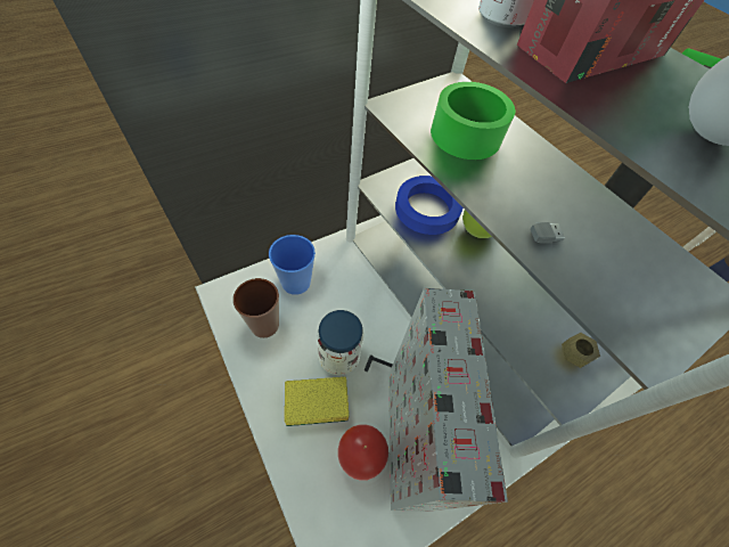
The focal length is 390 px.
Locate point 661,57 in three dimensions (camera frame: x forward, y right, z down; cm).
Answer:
(37.1, 28.3, -20.6)

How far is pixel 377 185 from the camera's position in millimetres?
690

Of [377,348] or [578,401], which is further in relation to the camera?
[377,348]

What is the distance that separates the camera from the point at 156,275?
163.0 centimetres

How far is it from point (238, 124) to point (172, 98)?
0.145 m

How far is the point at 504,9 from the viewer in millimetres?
364

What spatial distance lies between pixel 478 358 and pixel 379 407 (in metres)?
0.305

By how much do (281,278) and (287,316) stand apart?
7.5 centimetres

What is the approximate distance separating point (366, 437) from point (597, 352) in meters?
0.337

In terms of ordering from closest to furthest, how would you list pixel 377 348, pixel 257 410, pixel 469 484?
pixel 469 484
pixel 257 410
pixel 377 348

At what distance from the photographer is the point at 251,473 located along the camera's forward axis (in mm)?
1263

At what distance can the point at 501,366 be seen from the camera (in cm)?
69.1

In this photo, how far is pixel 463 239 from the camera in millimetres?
637

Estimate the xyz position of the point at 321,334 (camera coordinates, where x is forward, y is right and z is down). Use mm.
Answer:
(582, -64, 91)

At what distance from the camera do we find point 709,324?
15.70 inches

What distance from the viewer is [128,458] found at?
125.8cm

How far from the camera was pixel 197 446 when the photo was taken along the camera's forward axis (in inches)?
50.93

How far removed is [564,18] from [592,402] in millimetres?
442

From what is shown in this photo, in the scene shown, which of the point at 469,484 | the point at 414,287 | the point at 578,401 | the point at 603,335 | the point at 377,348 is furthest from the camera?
the point at 414,287

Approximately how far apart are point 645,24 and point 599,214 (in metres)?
0.209

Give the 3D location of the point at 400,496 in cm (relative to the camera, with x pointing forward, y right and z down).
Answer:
(49.1, 4.5, 28.2)

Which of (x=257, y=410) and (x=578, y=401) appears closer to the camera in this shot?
(x=578, y=401)
